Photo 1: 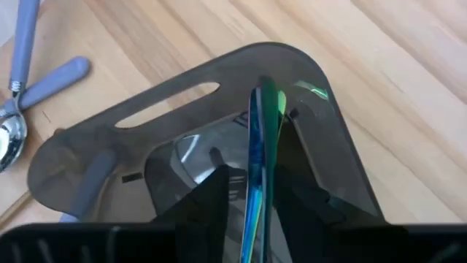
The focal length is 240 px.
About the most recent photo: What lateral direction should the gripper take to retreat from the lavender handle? Right.
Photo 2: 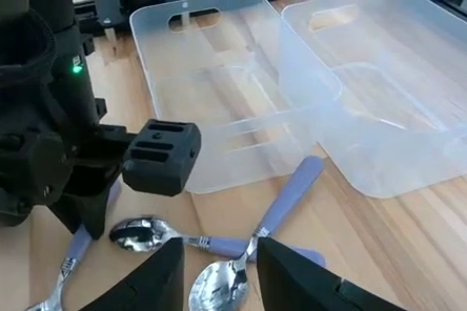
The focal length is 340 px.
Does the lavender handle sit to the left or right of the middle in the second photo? Right.
